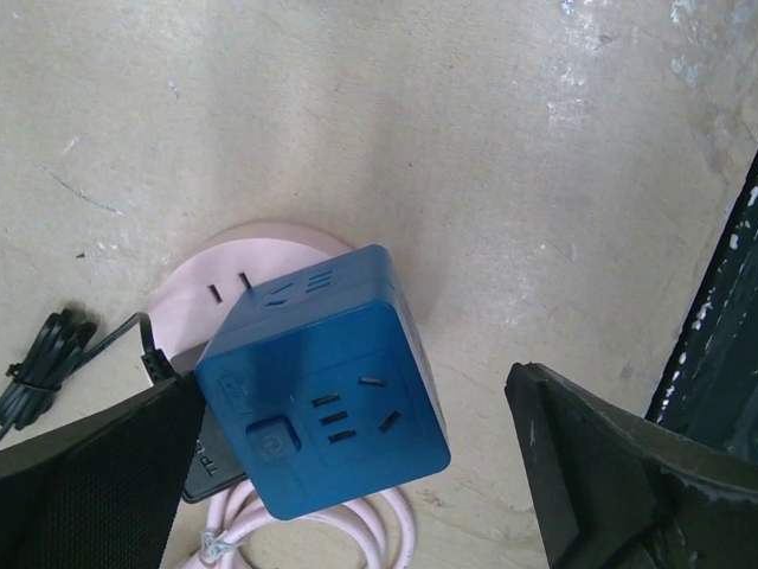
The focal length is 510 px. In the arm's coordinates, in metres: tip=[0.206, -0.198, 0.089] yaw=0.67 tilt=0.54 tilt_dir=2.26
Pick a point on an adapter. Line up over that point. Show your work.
Adapter: at (313, 368)
Going straight down, the gripper lands at: (365, 372)
Gap right in the picture ≈ -0.013 m
Gap up in the picture ≈ 0.006 m
Picture right, in the arm's axes = (cos(yaw), sin(yaw)) = (cos(0.67), sin(0.67)) = (0.784, 0.621)
Picture up, in the arm's axes = (-sin(yaw), cos(yaw)) = (-0.621, 0.784)
Move = gap right × picture right + gap up × picture up = -0.013 × (0.784, 0.621) + 0.006 × (-0.621, 0.784) = (-0.014, -0.003) m
New position = tip + move = (0.206, -0.198) + (-0.014, -0.003) = (0.192, -0.201) m
Length of the move = √((-0.014)² + (-0.003)²) = 0.014 m
Lined up already (within 0.02 m)? 0.014 < 0.02, so yes
